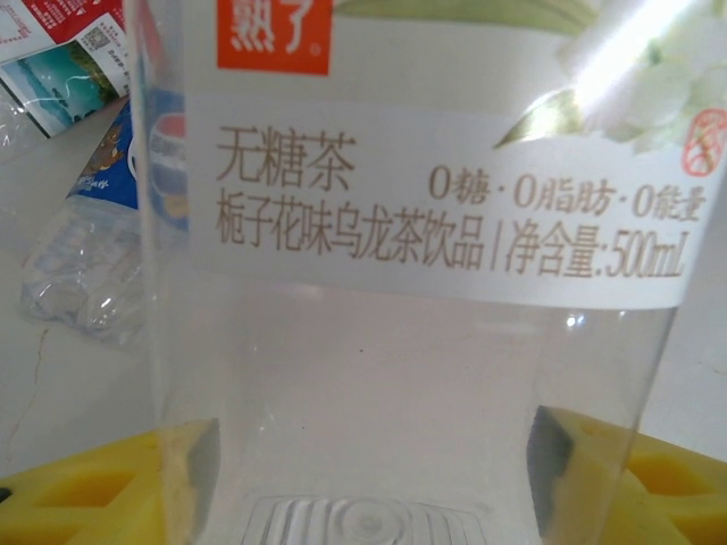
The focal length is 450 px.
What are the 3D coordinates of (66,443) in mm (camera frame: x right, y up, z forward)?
(-148, -85, 219)

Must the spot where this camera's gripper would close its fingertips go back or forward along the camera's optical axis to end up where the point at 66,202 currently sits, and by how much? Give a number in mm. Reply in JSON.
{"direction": "forward", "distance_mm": 128}

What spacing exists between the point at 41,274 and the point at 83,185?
49mm

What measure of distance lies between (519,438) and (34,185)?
31.4cm

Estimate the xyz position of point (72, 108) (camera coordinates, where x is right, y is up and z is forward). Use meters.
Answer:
(-0.169, 0.095, 0.256)

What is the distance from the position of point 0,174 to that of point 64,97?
0.065 m

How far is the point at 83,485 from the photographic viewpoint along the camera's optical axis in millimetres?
72

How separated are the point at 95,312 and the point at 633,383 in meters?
0.282

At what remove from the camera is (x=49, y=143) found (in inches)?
10.85

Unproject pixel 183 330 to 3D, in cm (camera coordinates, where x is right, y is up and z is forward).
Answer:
(-9.7, -3.2, 24.0)

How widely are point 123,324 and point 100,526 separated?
6.93 inches

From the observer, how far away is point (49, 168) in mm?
270

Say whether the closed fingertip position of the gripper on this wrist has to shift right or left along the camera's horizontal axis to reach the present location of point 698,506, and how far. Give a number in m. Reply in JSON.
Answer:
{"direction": "right", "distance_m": 0.042}

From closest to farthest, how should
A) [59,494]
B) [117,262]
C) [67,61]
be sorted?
1. [59,494]
2. [117,262]
3. [67,61]

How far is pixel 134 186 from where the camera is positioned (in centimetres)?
22.0

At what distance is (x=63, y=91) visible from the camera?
25.1 cm

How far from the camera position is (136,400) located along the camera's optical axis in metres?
0.229

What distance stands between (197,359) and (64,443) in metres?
0.073

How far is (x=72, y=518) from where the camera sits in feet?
0.189

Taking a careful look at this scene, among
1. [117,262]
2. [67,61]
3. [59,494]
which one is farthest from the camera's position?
[67,61]

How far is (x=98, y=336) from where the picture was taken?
0.681 ft

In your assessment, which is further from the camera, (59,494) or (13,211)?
(13,211)

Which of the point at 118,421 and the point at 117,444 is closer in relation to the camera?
the point at 117,444

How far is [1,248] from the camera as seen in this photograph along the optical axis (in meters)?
0.251

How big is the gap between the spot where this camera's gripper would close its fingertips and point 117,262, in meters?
0.172

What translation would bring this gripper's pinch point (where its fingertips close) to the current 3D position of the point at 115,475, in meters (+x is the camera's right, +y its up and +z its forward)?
(-0.041, 0.002, -0.023)
